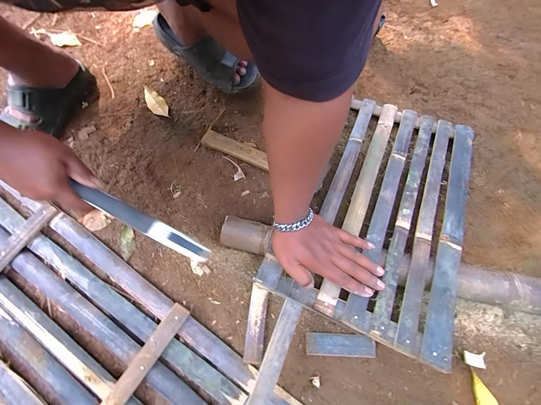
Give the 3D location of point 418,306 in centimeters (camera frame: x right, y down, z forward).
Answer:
(22.2, 15.6, 37.7)

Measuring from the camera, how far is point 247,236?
0.430 meters

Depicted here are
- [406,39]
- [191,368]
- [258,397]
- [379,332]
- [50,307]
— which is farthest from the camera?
[406,39]

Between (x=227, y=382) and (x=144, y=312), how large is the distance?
179 mm

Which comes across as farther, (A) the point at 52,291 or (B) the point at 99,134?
(B) the point at 99,134

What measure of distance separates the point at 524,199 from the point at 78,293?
34.11 inches

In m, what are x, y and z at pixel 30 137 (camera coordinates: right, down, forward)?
(-0.306, -0.083, 0.321)

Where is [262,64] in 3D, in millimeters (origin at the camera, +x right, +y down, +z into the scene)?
(-6, -118, 215)

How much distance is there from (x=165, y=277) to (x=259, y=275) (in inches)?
7.42

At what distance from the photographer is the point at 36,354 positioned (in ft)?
1.323

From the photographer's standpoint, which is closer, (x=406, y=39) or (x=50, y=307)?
(x=50, y=307)

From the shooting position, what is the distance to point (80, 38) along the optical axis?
671 millimetres

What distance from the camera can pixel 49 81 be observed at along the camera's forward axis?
0.518 meters

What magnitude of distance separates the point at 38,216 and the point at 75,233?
8.7 cm

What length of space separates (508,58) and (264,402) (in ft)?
2.990

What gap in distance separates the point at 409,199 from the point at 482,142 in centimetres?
25.8

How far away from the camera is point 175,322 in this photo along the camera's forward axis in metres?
0.410

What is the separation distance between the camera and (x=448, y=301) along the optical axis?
1.232ft

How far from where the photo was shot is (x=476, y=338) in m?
0.418

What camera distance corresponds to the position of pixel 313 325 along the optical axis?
428 millimetres

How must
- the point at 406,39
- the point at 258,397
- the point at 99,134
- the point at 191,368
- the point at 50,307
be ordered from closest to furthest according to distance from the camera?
the point at 258,397, the point at 191,368, the point at 50,307, the point at 99,134, the point at 406,39

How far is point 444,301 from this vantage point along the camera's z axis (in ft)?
1.232
